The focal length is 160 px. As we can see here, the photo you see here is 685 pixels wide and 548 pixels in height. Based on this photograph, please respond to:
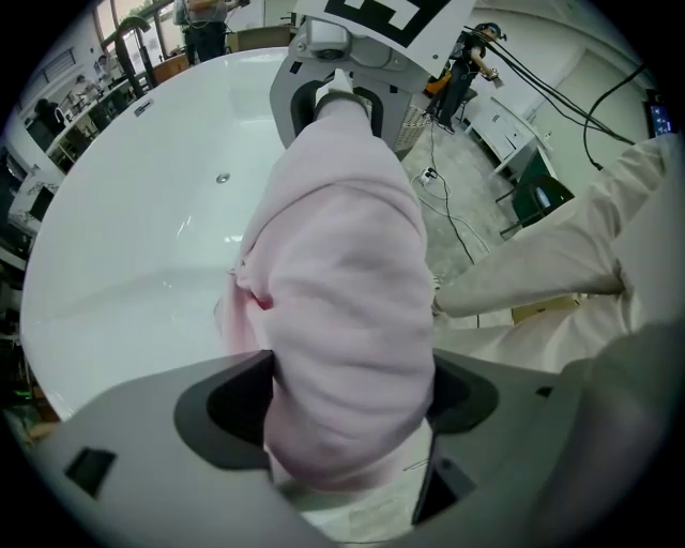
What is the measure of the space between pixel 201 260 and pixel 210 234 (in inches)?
4.46

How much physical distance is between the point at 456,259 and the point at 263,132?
4.555 ft

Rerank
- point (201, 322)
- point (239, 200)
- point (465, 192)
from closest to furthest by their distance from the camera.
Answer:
1. point (201, 322)
2. point (239, 200)
3. point (465, 192)

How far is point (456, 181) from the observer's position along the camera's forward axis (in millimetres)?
1069

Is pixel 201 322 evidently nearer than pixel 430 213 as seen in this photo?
Yes

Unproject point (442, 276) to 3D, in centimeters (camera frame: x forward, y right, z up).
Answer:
(77.5, 53.2, -2.1)

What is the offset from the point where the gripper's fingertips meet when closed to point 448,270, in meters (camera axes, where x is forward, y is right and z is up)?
(0.683, 0.579, 0.067)

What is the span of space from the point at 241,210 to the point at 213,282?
1.020 ft

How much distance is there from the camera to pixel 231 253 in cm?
53.5

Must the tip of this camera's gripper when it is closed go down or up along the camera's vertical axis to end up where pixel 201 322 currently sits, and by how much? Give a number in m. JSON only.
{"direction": "down", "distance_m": 0.113}

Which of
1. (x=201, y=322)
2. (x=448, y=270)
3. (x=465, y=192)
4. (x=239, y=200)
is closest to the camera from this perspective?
(x=201, y=322)

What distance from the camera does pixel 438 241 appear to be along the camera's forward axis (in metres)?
0.83

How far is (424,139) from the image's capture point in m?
1.22

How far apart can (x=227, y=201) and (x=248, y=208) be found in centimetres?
12.0

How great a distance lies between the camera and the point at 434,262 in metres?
0.79

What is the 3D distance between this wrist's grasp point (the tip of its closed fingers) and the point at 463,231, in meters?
1.16

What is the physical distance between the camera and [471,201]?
1.02m

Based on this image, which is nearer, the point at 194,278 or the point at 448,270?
the point at 194,278

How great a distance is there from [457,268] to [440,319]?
316mm

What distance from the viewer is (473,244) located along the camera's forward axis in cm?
88.2

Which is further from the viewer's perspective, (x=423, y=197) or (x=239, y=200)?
(x=423, y=197)

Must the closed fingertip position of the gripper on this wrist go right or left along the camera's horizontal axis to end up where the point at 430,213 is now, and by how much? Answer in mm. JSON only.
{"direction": "right", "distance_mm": 534}

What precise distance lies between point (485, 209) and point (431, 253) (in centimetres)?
87.5

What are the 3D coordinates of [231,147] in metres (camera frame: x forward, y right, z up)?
(0.674, -0.632, 0.721)

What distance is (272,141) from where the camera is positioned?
2.369 feet

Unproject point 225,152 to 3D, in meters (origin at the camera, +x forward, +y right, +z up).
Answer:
(0.655, -0.651, 0.672)

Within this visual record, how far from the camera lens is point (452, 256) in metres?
0.82
